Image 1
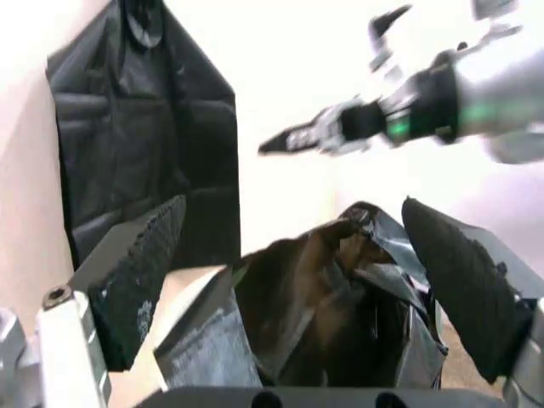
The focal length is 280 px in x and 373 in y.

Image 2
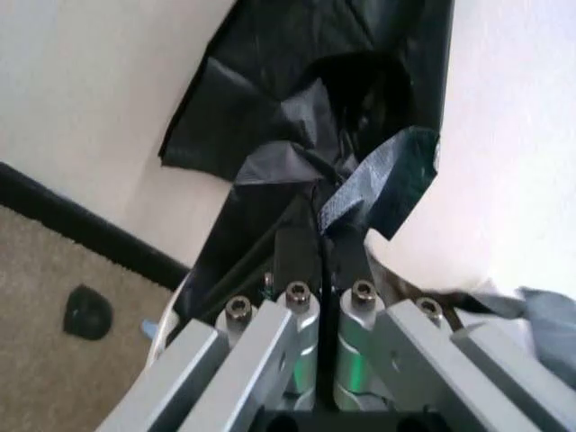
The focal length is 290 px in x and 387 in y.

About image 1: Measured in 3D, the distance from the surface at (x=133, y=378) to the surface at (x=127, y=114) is 34.0 centimetres.
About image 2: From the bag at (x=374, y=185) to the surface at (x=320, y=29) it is 24.4 centimetres.
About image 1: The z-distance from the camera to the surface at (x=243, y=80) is 60.3 centimetres.
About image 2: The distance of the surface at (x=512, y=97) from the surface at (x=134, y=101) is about 56.5 centimetres.
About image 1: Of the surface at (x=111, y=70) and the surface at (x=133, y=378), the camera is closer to the surface at (x=111, y=70).
